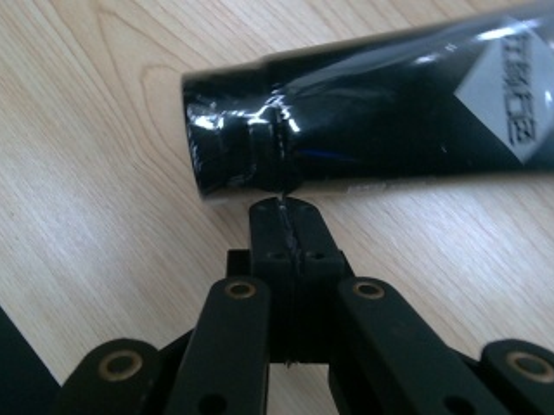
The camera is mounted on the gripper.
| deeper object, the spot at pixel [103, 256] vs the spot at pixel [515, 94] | the spot at pixel [103, 256] |
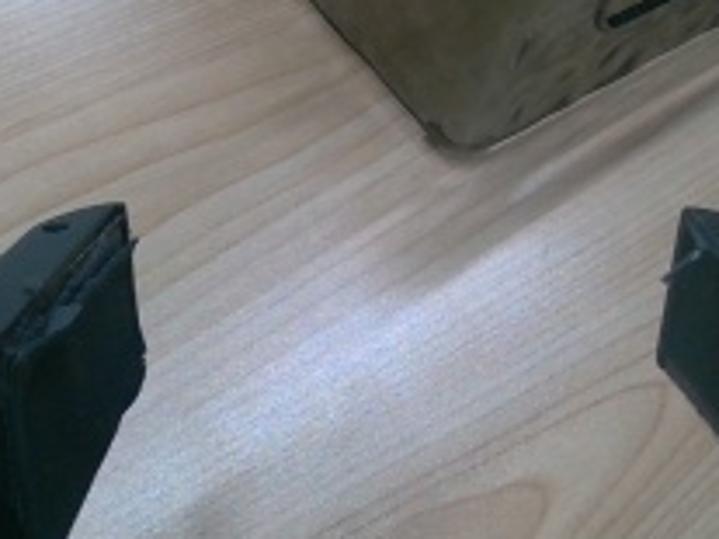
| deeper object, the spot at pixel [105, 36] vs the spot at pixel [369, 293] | the spot at pixel [105, 36] |
